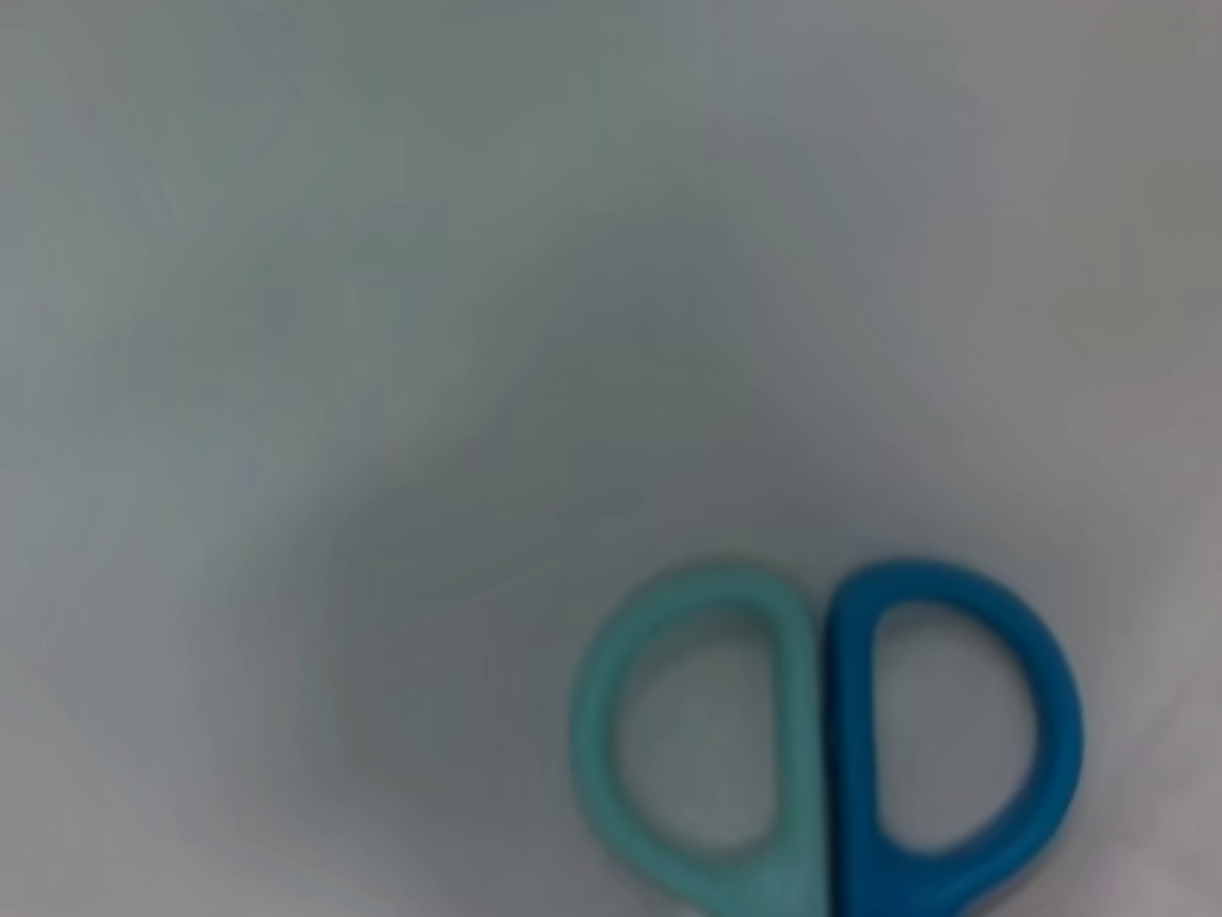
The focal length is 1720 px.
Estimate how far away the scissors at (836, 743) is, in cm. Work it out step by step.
Real size ~ 5.5 cm
Edge pixels: (571, 743), (1081, 743)
Size in pixels = 1081 - 571 = 510 px
Depth = focal length * real size / size in pixels = 1720 * 5.5 / 510 = 18.5 cm
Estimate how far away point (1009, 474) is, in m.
0.190
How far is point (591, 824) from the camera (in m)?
0.190
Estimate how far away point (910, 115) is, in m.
0.192
